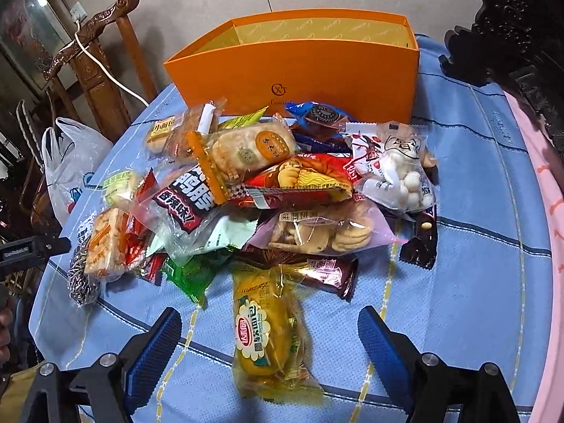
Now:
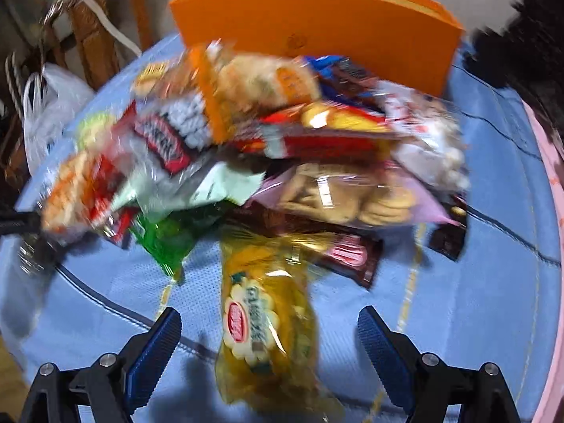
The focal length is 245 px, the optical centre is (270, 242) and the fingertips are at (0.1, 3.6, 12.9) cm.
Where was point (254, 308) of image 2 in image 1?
[254, 320]
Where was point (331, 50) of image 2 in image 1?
[309, 93]
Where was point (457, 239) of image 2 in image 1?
[429, 249]
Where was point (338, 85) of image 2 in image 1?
[313, 132]
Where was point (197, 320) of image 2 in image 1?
[219, 335]
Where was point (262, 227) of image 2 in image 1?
[262, 260]
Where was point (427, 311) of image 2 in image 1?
[404, 314]
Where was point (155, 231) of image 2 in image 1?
[182, 270]
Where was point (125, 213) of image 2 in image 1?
[156, 257]
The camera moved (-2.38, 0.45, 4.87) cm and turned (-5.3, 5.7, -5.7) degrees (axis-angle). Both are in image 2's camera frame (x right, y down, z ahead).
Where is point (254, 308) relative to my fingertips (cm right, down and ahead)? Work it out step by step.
In image 1: (254, 320)
Lens distortion: small
With the camera's turn undone = (254, 320) rotated by (5.3, -5.7, 5.7) degrees = (223, 293)
Disparity in x = 223 - 254 = -31 px
Pixels from centre = 223 - 270 = -47 px
Depth = (focal length * move right - pixels from centre * move ahead) / disparity = (245 * (-2.38) - (-47) * 4.87) / (-31) = (-583.1 - (-228.89)) / (-31) = -354.21 / (-31) = 11.4 cm
Right of the camera = (x - centre x) * depth / focal length = (254 - 270) * 11.4 / 245 = -0.7 cm
Down from the camera = (y - centre y) * depth / focal length = (308 - 242) * 11.4 / 245 = 3.1 cm
From the fingertips = (right, down, depth) - fingertips = (-0.7, 3.1, 11.4) - (0.1, 3.6, 12.9) = (-0.8, -0.5, -1.5) cm
Would the fingertips close on that exact spot? yes
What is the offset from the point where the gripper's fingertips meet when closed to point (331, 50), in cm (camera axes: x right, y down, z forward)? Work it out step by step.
In image 1: (309, 93)
Lens distortion: too large to triangulate
Depth by eye: about 19.3 cm
Right of the camera: about 6.4 cm
Down from the camera: about -20.2 cm
From the fingertips = (right, down, depth) - fingertips = (6.4, -20.2, 19.3) - (0.1, 3.6, 12.9) = (6.3, -23.8, 6.4) cm
Would the fingertips close on that exact spot? no
